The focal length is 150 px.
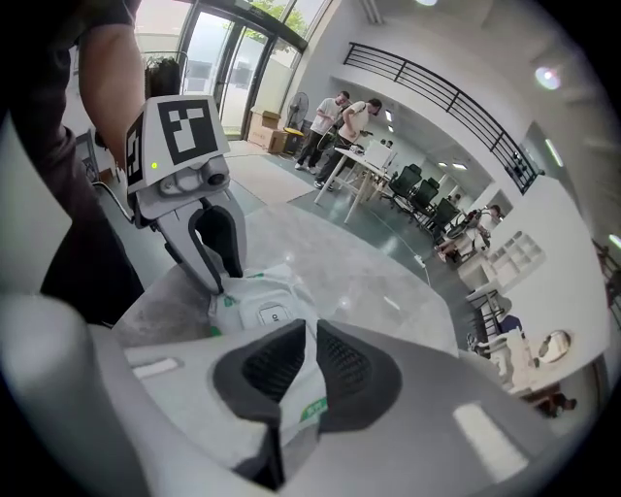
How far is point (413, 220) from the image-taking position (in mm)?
3750

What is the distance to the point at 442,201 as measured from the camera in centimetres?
306.4

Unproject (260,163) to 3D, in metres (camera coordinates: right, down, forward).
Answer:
(-0.897, -1.529, 2.392)

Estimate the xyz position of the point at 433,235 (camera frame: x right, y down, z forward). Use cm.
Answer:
(364.3, -34.9, 356.6)

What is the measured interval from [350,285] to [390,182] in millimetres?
4345

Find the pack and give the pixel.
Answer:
(268, 313)

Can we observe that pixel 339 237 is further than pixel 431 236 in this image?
No

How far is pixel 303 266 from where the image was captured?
0.895 feet

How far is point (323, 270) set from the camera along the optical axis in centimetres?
28.4

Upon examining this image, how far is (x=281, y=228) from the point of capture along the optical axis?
31.4 centimetres

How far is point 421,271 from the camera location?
2.114 meters

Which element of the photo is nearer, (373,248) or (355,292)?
(355,292)

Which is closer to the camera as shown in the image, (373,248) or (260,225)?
(260,225)

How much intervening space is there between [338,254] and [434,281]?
2818 millimetres

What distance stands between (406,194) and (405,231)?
1334mm

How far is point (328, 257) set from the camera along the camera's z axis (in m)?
0.309

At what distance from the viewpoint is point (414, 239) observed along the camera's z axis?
2.862 meters

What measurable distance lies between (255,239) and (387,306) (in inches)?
12.21
